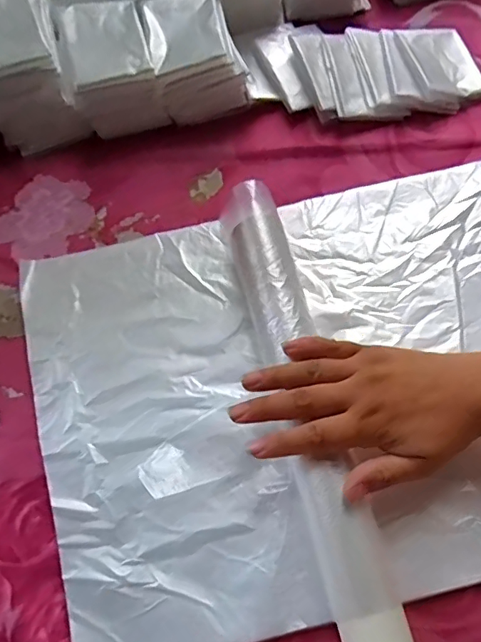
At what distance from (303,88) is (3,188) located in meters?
0.272

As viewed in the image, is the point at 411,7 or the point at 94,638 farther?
the point at 411,7

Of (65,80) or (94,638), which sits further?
(65,80)

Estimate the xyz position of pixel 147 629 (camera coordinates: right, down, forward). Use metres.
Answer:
(-0.058, 0.190, 0.303)

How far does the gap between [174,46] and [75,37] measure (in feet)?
0.269

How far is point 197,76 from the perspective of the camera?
1.498ft

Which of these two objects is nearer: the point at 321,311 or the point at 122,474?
the point at 122,474

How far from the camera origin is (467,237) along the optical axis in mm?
399

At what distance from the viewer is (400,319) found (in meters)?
0.375

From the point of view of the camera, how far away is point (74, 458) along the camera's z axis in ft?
1.157

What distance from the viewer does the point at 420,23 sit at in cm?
50.6

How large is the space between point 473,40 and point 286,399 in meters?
0.395

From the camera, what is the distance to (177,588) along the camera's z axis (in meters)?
0.312

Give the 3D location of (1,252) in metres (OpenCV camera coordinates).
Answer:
(-0.191, -0.053, 0.446)

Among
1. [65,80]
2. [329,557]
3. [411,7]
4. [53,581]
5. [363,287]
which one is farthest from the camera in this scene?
[411,7]

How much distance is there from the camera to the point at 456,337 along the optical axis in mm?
365

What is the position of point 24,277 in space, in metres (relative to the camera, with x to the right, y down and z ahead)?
(-0.165, -0.031, 0.421)

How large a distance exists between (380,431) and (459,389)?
0.054 m

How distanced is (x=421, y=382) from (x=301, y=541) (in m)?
0.127

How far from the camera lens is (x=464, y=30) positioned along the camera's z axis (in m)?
0.490

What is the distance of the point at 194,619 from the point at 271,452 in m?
0.115

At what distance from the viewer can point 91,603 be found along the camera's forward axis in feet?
1.021

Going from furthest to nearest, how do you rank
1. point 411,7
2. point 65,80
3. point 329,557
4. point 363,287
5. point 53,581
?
point 411,7 → point 65,80 → point 363,287 → point 53,581 → point 329,557
